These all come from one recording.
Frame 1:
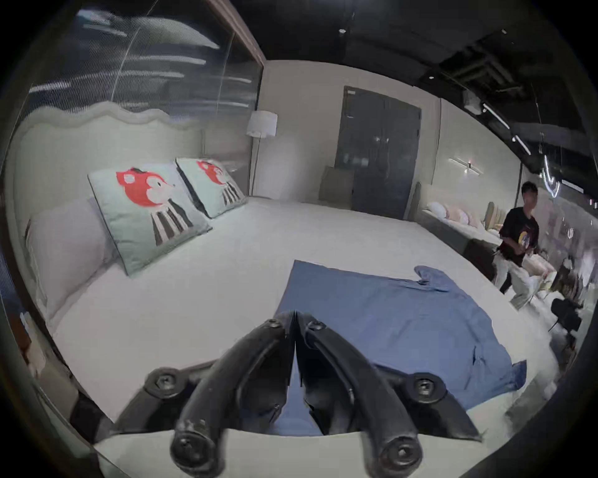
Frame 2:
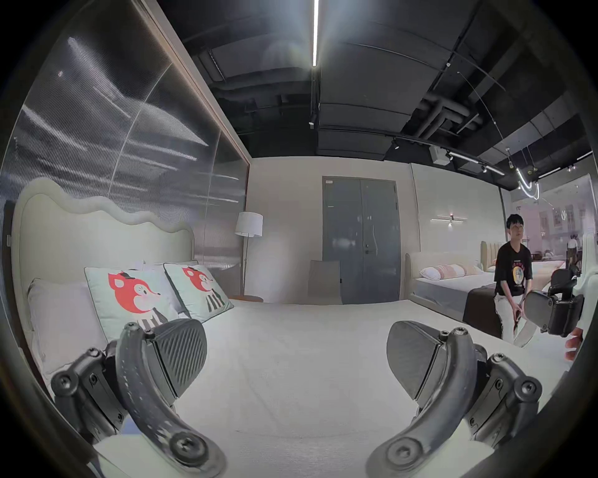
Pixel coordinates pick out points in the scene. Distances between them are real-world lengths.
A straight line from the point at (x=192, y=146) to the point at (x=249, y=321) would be 6 feet long.
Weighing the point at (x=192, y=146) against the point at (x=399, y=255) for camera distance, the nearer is the point at (x=192, y=146).
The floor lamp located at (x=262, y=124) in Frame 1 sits 6 feet from the camera.
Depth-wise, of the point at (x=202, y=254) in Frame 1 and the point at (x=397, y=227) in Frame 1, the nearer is the point at (x=202, y=254) in Frame 1.
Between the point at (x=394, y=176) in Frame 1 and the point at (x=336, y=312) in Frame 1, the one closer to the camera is the point at (x=336, y=312) in Frame 1.
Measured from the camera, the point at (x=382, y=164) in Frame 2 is 10 feet away.
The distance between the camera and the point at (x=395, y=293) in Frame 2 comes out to 9 feet.
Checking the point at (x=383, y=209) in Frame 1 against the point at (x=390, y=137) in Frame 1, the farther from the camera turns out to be the point at (x=383, y=209) in Frame 1.
